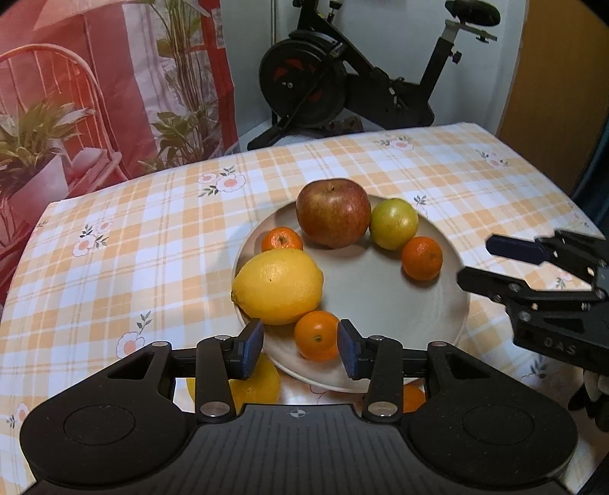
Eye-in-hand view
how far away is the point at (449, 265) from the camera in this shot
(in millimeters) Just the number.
233
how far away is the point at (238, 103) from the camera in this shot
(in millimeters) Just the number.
1313
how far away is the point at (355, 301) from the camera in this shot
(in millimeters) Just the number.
231
